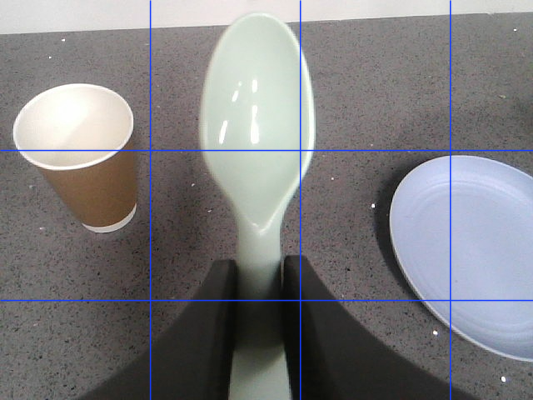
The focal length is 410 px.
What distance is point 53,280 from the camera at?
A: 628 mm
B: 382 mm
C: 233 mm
B
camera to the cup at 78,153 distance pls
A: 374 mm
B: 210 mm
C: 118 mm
A
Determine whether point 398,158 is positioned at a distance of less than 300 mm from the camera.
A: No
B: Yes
A
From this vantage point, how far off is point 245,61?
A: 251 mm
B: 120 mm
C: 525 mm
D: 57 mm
B
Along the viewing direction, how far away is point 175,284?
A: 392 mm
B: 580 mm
A
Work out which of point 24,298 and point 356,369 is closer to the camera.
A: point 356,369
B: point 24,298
A
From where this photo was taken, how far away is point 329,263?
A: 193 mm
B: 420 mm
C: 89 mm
B
